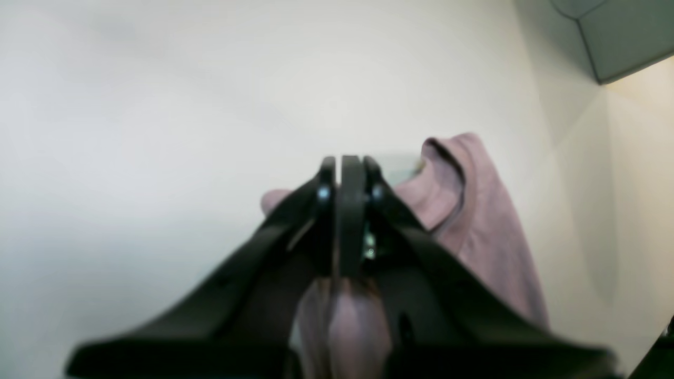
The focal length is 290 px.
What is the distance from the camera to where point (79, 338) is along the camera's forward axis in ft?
0.430

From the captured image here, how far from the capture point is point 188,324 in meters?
0.052

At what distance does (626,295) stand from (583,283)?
7.2cm

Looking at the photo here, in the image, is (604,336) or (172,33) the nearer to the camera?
(172,33)

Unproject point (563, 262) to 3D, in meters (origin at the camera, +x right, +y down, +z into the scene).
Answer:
(0.214, 0.068, 0.275)

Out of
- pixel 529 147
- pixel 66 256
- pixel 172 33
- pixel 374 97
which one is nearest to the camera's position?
pixel 66 256

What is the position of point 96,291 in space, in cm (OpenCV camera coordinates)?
(-12.0, 4.8, 13.7)

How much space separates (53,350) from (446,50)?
13.34 inches

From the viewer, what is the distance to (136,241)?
0.147 m

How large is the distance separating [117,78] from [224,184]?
8.2cm

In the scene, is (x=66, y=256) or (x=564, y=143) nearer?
(x=66, y=256)

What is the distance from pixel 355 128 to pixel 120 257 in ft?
0.529

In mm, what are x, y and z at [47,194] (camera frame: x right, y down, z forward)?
(-143, 1, 136)

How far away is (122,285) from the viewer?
0.141m

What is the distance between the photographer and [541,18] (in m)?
0.345

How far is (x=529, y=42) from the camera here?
325 mm

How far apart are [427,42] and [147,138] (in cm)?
23.7

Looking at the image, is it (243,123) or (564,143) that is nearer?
(243,123)

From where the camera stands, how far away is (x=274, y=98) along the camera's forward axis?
0.192 m

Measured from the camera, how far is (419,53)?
9.98 inches

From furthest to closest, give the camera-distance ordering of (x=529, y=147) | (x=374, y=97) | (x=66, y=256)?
(x=529, y=147)
(x=374, y=97)
(x=66, y=256)

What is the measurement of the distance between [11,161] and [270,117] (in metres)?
0.128

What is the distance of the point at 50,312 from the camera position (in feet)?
0.423
